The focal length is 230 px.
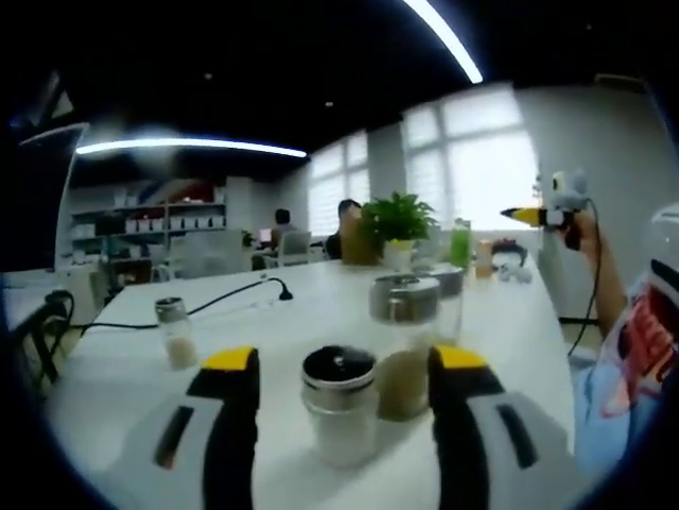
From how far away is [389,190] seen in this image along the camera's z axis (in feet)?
9.750

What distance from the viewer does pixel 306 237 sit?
2713 millimetres

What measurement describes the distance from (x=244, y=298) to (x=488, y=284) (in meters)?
0.726

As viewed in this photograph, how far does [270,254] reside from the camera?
2753 millimetres

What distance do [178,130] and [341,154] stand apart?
2.885m

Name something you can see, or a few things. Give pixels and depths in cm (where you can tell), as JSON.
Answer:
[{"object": "taller bottle", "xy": [402, 345], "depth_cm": 14.3}, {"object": "white table", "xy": [127, 373]}, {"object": "green drink bottle", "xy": [458, 242], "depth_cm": 73.3}, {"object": "seasoning bottle", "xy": [340, 420], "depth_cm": 9.6}, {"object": "potted plant", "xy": [399, 222], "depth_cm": 98.1}]

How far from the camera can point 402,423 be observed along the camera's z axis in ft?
0.461

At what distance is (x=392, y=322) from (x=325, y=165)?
4222 millimetres

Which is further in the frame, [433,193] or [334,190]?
[334,190]

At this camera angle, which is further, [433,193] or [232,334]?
[433,193]

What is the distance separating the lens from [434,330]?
15.0 cm

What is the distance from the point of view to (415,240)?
3.370 feet

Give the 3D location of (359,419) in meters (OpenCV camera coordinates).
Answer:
(0.007, 0.092, 0.097)

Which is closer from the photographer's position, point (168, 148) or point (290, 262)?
point (290, 262)

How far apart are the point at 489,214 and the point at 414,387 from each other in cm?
244.9

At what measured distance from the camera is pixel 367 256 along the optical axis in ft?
3.843

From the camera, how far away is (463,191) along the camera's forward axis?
7.265 ft

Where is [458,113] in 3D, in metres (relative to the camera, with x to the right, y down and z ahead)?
(1.378, -1.690, 2.055)
